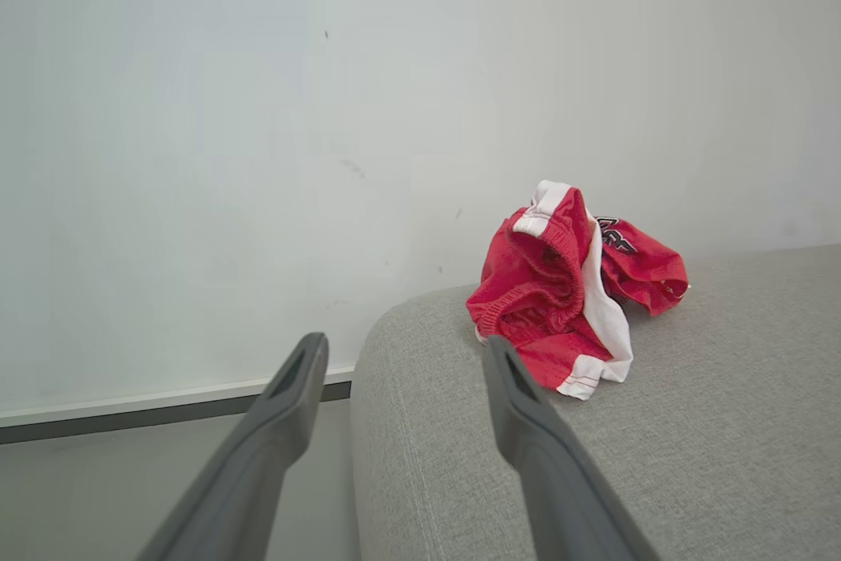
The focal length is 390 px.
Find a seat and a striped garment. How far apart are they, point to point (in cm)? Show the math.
Seat: pixel (701, 467), depth ≈ 20.5 cm
Striped garment: pixel (564, 298), depth ≈ 29.1 cm
Difference in the image plane ≈ 10.5 cm
Depth difference = 29.1 − 20.5 = 8.6 cm
Distance = √(difference in the image plane² + depth difference²) = √(10.5² + 8.6²) = 13.6 cm
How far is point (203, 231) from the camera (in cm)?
57.1
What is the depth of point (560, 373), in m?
0.26
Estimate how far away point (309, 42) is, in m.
0.48
